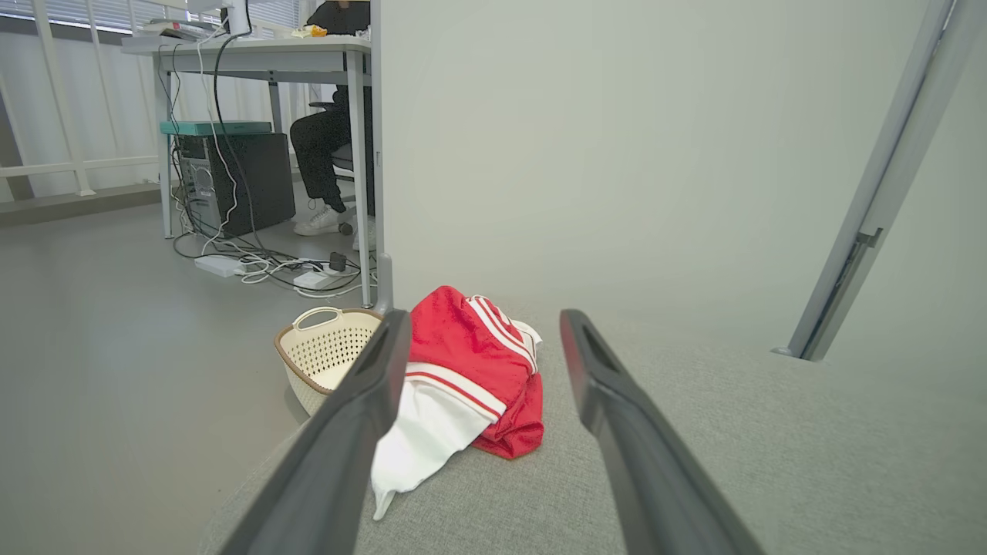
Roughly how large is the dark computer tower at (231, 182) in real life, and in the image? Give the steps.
Physical size ≈ 47.3 cm
Edge pixels: (184, 188), (291, 176)
Size in the image = √((291 - 184)² + (188 - 176)²) = 108 px
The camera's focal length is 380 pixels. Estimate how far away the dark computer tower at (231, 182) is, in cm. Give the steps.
Depth = focal length × physical size / size in the image = 380 × 47.3 / 108 = 166.4 cm
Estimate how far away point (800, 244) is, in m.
0.680
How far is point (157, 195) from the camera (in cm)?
209.3
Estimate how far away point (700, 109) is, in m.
0.670
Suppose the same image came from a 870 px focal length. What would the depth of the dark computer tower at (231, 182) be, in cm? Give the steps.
Depth = focal length × physical size / size in the image = 870 × 47.3 / 108 = 381.0 cm
